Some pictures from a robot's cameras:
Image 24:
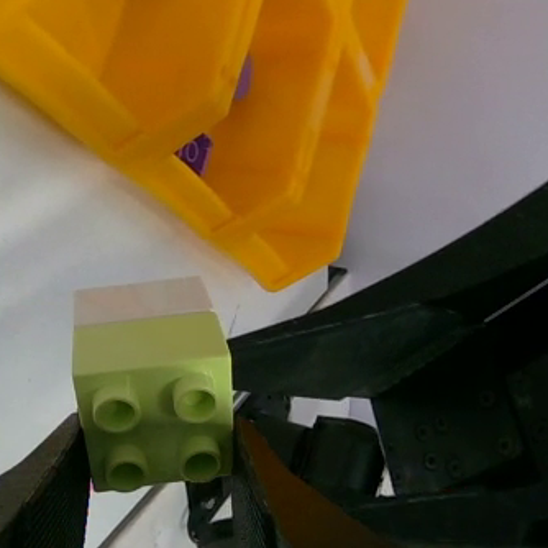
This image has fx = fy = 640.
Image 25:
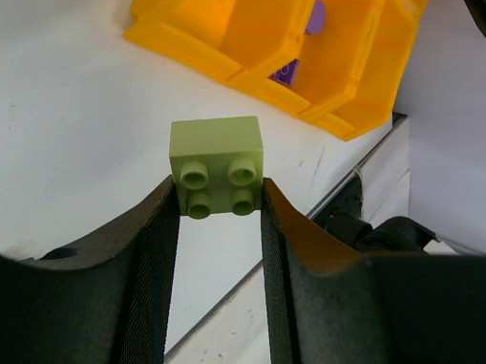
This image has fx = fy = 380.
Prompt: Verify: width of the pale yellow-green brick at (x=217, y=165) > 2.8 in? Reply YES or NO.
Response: NO.

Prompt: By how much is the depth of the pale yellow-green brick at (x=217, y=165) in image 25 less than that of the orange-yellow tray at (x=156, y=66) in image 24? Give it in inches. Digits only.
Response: 8.8

